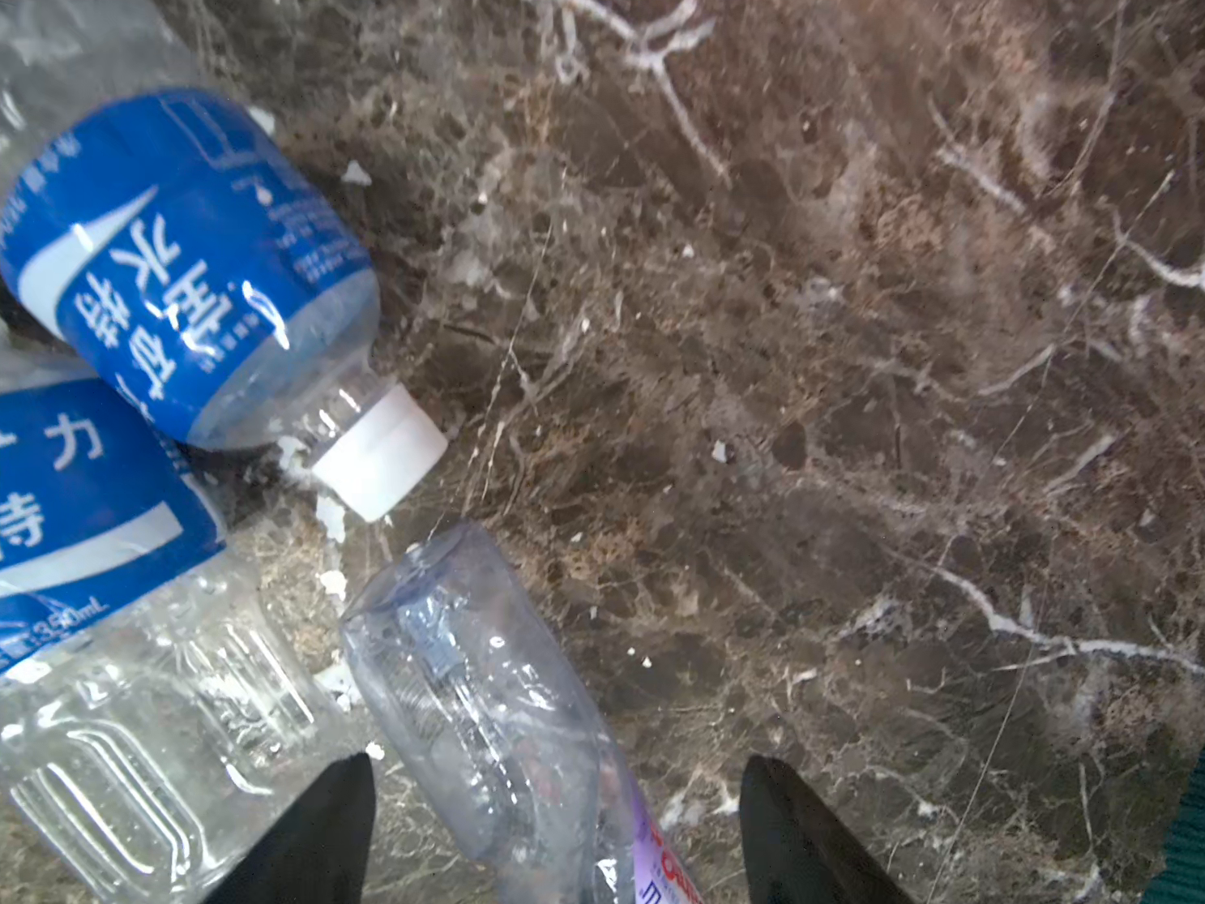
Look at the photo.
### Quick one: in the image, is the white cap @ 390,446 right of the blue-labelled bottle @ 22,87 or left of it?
right

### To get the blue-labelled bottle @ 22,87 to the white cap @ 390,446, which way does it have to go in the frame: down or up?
down

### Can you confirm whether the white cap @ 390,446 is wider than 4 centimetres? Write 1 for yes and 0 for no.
0

